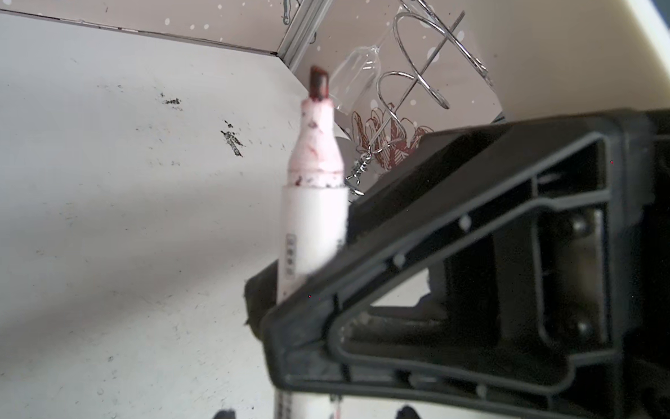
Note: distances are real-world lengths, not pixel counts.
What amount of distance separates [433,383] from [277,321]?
3.7 centimetres

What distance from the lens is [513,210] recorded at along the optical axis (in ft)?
0.260

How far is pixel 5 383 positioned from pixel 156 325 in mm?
96

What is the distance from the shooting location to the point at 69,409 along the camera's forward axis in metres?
0.231

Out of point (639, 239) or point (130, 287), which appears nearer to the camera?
point (639, 239)

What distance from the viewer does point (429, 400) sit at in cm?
8.3

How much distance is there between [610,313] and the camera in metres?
0.083

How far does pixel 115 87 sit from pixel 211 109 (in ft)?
0.414

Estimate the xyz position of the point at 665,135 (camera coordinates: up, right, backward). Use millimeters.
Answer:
(15, 69, -84)

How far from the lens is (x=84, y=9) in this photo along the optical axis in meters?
0.513

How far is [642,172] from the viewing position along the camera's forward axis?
0.082 meters

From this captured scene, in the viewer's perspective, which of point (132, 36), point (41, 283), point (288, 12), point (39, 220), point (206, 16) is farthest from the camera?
point (288, 12)

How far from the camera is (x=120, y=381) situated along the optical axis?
257 millimetres

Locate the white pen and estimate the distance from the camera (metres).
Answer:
(314,228), 0.082 metres

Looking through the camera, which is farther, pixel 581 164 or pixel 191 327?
pixel 191 327

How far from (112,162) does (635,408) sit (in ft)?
1.362

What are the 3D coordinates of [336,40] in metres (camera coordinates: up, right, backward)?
(0.329, 0.000, -0.794)

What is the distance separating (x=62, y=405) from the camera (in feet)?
0.756
